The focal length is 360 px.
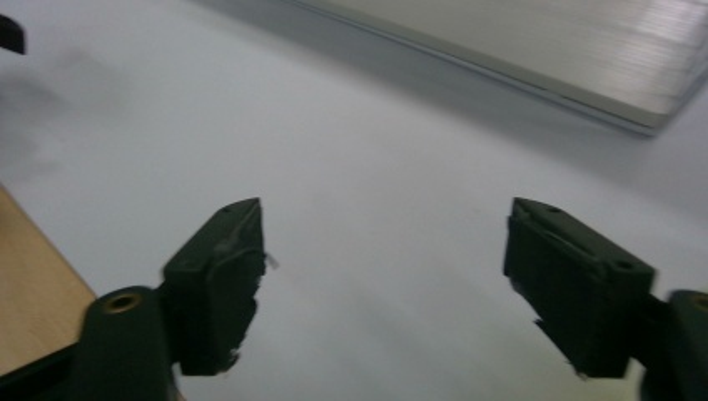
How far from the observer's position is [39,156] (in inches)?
9.55

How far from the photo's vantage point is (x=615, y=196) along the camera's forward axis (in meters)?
0.187

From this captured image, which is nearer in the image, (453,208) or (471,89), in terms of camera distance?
(453,208)

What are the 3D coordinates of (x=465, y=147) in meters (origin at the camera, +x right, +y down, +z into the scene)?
(0.065, -0.031, 0.213)

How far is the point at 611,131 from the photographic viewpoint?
0.684 ft

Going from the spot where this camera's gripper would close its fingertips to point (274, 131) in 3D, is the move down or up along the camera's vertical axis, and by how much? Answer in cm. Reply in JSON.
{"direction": "up", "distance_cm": 5.1}

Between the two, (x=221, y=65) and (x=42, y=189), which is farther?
(x=221, y=65)

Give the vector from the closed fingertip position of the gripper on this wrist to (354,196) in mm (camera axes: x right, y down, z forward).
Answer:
(-8, -9, 89)

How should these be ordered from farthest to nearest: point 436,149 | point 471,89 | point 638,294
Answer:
1. point 471,89
2. point 436,149
3. point 638,294

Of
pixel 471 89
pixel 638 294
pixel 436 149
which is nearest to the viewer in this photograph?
pixel 638 294

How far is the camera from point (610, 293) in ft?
0.215

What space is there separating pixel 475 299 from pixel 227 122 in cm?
18.6

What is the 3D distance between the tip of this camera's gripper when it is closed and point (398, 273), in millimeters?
71

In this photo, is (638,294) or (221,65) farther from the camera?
(221,65)

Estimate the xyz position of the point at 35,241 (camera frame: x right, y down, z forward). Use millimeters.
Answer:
(-187, 24, 213)

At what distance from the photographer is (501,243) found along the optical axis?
180 millimetres

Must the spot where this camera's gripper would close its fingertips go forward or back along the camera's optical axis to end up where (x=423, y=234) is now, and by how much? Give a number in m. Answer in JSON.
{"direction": "forward", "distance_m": 0.073}

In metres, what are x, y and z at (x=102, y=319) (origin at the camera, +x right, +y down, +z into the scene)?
(-0.042, 0.020, 0.060)

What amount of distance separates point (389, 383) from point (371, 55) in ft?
0.701

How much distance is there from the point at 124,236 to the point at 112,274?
0.90 inches

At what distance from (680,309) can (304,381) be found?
0.442 feet

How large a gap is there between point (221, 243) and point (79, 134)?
246 millimetres

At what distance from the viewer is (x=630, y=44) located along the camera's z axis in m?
0.224

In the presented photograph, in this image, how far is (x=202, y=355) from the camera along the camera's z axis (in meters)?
0.069

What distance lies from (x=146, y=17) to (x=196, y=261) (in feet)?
1.138

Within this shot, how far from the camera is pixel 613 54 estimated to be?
0.221 metres

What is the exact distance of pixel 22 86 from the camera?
0.285m
